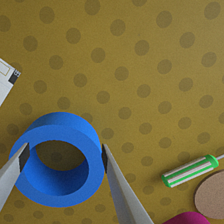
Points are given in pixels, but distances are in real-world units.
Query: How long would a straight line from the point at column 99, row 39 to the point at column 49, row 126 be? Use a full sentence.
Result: distance from the point at column 99, row 39 to the point at column 49, row 126 is roughly 11.7 cm
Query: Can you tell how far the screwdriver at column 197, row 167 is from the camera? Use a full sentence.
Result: The camera is separated from the screwdriver at column 197, row 167 by 24.3 cm.
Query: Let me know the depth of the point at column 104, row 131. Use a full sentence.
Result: Relative to the camera, the point at column 104, row 131 sits at a depth of 22.2 cm.
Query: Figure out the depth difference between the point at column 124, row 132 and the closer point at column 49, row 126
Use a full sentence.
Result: Depth-wise, the point at column 124, row 132 exceeds the point at column 49, row 126 by 7.0 cm.
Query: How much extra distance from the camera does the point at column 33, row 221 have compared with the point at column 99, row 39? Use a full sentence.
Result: The depth offset of the point at column 33, row 221 relative to the point at column 99, row 39 is 6.0 cm.
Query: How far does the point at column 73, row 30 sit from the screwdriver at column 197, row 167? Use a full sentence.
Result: Between the screwdriver at column 197, row 167 and the point at column 73, row 30, the distance is 24.0 cm.
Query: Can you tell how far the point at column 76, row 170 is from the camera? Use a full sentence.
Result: Relative to the camera, the point at column 76, row 170 sits at a depth of 22.5 cm.
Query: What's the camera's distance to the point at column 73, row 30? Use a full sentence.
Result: The point at column 73, row 30 sits 17.9 cm from the camera.
